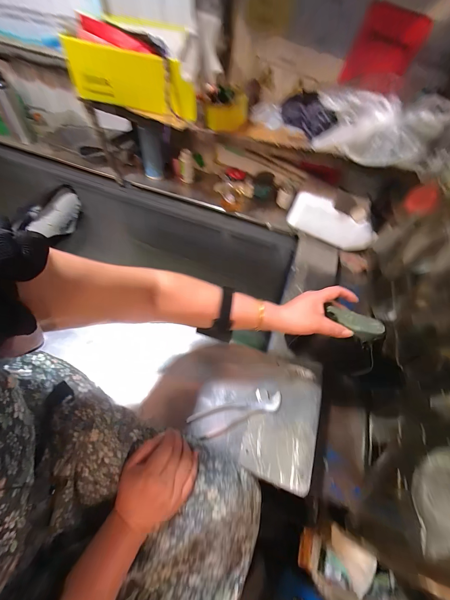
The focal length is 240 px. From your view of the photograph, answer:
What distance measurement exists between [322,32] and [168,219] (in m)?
0.678

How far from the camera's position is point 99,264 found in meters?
0.301

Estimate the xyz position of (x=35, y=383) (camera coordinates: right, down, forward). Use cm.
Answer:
(-31.0, 13.6, 39.4)

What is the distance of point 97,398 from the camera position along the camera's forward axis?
1.337 ft

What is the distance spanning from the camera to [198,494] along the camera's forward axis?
35.6 centimetres

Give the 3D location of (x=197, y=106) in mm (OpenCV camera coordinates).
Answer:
(-70, -488, 607)

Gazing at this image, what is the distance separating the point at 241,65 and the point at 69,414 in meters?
1.010

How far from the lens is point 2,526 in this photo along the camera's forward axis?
0.706ft

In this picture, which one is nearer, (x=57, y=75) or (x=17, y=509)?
(x=17, y=509)

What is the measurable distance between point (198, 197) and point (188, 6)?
46.7 centimetres

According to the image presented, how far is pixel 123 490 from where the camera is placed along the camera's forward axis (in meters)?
0.329

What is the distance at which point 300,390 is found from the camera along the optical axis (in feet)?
1.695

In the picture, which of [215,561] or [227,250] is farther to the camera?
[227,250]

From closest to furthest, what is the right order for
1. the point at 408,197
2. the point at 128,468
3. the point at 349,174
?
the point at 128,468 → the point at 408,197 → the point at 349,174

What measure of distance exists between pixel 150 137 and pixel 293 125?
487 mm

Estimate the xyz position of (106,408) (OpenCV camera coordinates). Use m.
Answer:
(-0.198, 0.181, 0.403)

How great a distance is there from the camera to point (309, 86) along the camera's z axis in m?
0.713

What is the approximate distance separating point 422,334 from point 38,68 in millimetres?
1617

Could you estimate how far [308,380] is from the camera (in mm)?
529

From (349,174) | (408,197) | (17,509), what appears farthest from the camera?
(349,174)

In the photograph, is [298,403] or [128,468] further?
[298,403]

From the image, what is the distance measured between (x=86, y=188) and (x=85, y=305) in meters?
0.848

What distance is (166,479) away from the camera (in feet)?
1.109
